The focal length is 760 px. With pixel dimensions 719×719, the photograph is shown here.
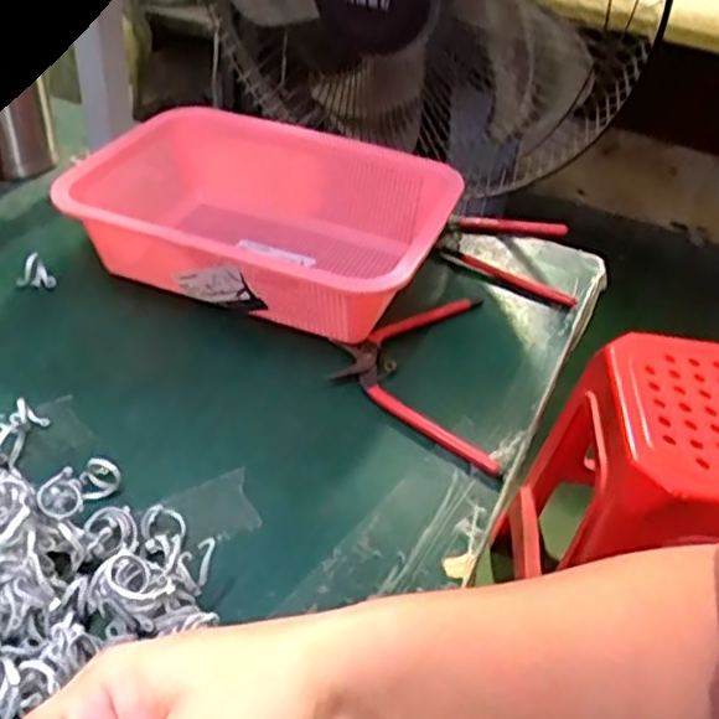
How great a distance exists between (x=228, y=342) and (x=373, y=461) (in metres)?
0.140

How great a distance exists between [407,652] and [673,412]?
72.7 centimetres

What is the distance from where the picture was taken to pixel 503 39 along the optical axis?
567 millimetres

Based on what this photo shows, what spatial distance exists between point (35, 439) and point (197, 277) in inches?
6.03

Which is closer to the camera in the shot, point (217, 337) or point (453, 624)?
point (453, 624)

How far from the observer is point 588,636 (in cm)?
28.6

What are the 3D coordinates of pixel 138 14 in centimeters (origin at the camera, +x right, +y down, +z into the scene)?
(-48.3, -75.3, 166.6)

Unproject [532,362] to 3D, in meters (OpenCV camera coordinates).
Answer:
(0.125, 0.002, 0.551)

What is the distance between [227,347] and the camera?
1.723 ft

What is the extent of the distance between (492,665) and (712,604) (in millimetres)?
95

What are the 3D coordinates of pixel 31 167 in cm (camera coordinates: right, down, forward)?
(-29.9, -17.5, 69.7)

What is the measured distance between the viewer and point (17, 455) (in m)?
0.444

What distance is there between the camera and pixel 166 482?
17.35 inches

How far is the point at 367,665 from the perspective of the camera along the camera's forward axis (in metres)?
0.257

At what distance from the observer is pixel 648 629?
290mm

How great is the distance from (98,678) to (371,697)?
0.088m

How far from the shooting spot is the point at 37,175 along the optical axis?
2.295ft

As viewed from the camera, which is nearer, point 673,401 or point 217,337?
point 217,337

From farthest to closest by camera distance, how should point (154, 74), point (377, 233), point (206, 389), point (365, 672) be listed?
point (154, 74), point (377, 233), point (206, 389), point (365, 672)

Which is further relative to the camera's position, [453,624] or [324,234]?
[324,234]

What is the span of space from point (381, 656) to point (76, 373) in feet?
1.062

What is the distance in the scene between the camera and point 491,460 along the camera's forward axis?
0.458 metres

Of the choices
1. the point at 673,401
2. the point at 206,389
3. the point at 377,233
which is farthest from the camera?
the point at 673,401
